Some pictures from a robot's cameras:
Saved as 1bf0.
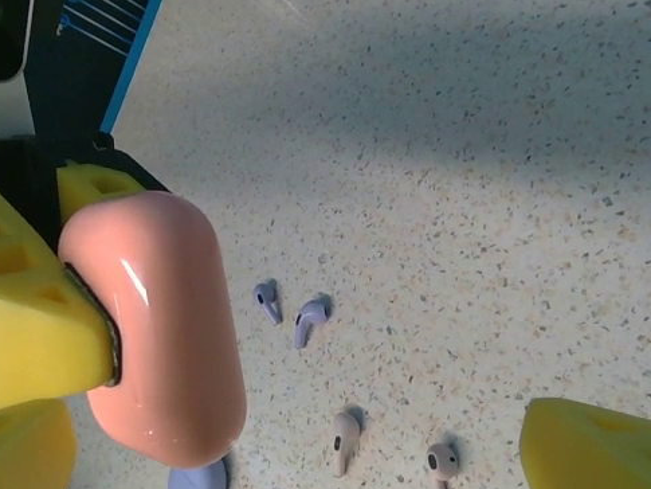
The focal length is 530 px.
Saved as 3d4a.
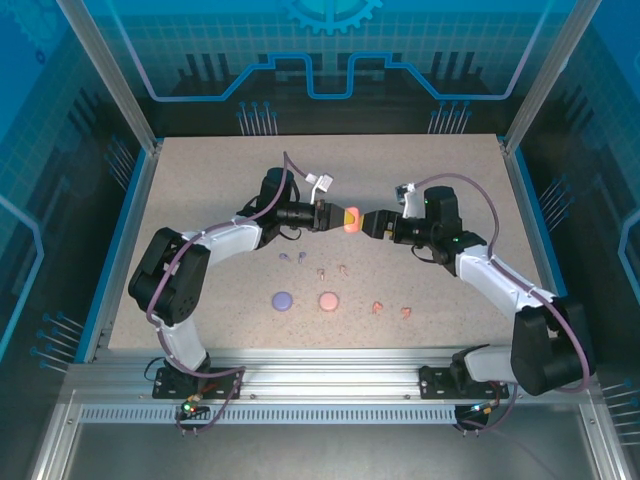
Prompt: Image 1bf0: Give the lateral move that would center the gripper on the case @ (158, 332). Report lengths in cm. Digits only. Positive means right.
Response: -2.6

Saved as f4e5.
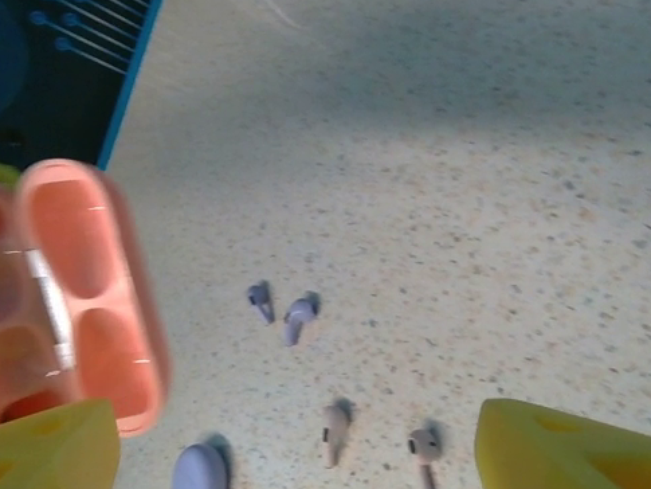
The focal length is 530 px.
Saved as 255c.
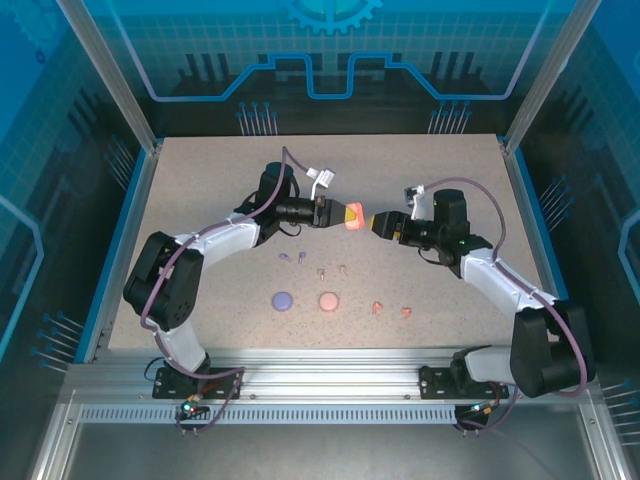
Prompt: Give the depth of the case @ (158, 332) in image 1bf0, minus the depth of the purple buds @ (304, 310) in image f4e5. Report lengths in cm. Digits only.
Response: -23.1

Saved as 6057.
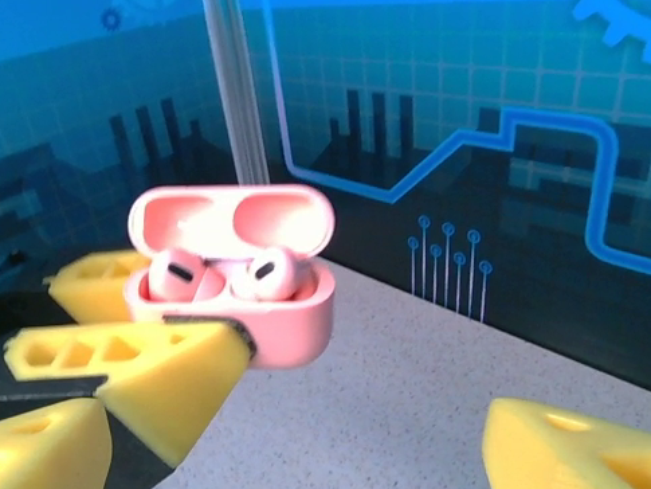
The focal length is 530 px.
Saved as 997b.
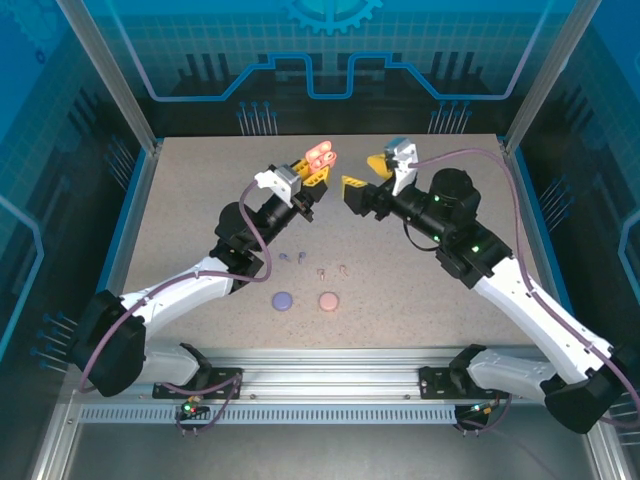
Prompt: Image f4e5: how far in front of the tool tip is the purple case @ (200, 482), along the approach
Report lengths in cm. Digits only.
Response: 16.7

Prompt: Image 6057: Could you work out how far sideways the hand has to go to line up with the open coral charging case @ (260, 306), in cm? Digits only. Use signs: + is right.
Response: -0.9

